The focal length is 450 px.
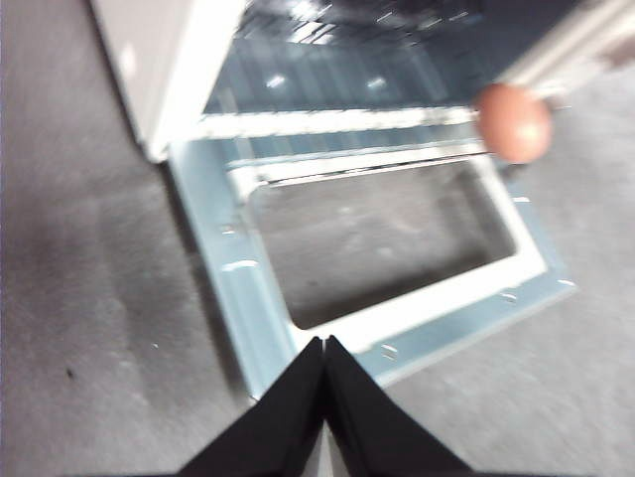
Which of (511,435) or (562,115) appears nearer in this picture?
(511,435)

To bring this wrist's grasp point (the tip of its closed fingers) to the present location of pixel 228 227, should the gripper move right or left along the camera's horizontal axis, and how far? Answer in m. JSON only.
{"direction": "left", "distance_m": 0.054}

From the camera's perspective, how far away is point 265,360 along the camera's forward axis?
8.87 inches

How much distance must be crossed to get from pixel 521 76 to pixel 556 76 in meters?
0.03

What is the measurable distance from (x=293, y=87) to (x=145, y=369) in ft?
0.77

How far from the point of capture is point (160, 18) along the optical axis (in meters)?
0.20

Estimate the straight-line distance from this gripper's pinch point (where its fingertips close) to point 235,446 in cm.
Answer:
5.2

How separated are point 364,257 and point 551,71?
20.9cm

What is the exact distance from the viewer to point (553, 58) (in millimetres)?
341

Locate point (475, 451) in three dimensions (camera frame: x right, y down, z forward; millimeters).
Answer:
(105, 149, 317)

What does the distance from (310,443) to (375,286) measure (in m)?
0.24

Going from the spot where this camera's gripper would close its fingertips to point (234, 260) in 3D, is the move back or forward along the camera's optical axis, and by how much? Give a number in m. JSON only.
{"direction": "forward", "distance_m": 0.116}

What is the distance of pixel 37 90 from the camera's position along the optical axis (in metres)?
0.27

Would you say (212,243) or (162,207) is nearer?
(212,243)

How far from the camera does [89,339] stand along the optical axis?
0.23m

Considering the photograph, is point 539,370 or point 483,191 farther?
point 483,191

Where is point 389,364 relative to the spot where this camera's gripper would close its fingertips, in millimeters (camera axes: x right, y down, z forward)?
(36, 42, 135)

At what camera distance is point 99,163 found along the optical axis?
0.27m

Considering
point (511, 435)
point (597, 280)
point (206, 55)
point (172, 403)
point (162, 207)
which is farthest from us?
point (597, 280)

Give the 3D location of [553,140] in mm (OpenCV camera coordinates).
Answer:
(278, -120, 553)

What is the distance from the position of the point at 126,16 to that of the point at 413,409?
29.1 cm

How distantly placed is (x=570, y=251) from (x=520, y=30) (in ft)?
0.77

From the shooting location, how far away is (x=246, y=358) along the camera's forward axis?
0.22 meters

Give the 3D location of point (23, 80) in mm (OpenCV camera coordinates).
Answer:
(-180, -94, 268)

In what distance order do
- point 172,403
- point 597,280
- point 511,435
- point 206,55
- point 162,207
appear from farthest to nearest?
point 597,280 > point 511,435 > point 162,207 > point 172,403 > point 206,55

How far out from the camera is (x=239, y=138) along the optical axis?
0.906ft

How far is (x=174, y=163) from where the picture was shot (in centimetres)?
24.9
